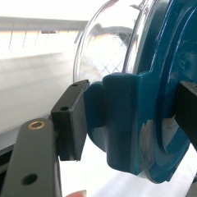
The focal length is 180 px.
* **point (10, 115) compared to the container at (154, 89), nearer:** container at (154, 89)
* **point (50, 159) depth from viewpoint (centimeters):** 6.0
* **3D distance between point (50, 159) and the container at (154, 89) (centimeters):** 5.7
